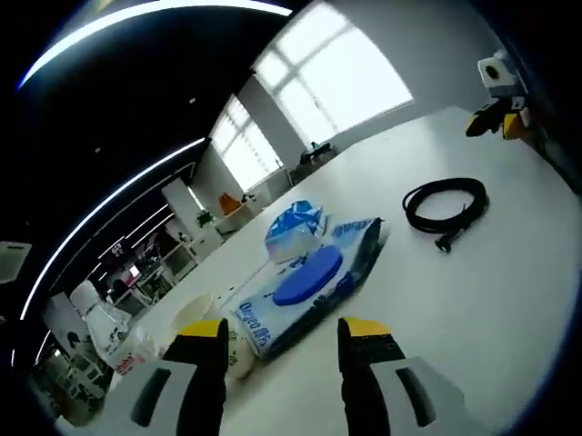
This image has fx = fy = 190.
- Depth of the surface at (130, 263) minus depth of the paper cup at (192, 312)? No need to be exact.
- 7 ft
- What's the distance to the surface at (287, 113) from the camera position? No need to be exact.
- 8 ft
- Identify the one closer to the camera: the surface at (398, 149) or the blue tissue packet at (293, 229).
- The blue tissue packet at (293, 229)
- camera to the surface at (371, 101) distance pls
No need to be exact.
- 6 ft
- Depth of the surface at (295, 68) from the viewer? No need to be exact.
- 6 ft
